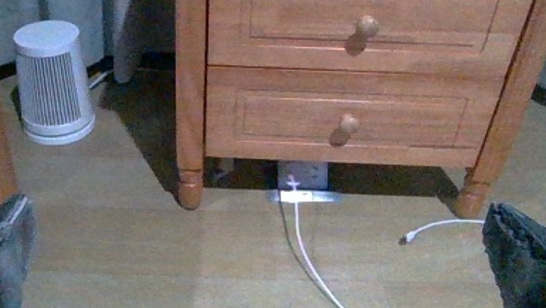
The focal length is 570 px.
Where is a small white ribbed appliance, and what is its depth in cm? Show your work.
Location: (56, 107)
Endpoints: (41, 21), (62, 144)
Size in the image = √((62 - 41)² + (144 - 21)²) = 125 px
Physical size ≈ 22.0 cm
Distance from the camera = focal length · physical size / size in the image = 570 · 22.0 / 125 = 100.3 cm
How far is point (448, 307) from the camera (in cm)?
72.5
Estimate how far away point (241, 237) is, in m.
0.83
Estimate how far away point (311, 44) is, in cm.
69.5
